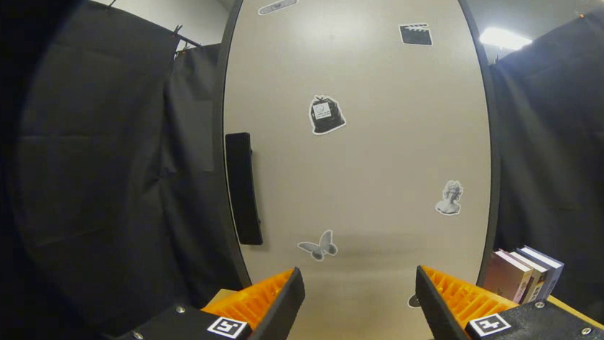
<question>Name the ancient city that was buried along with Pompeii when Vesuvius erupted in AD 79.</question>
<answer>Herculaneum</answer>
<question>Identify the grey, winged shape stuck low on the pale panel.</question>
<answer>It is a butterfly sticker.</answer>
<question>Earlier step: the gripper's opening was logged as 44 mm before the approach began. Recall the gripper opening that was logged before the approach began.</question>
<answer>The gripper opening was logged as 44 mm.</answer>
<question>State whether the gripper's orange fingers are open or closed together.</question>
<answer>The gripper's fingers are open, with a wide gap between them.</answer>
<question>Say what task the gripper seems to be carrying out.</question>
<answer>The gripper seems to be approaching a pale door or panel, perhaps to open it by its handle.</answer>
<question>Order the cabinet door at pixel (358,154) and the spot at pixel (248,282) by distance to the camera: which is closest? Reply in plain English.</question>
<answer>When the cabinet door at pixel (358,154) and the spot at pixel (248,282) are compared by distance to the camera, the closer is the cabinet door at pixel (358,154).</answer>
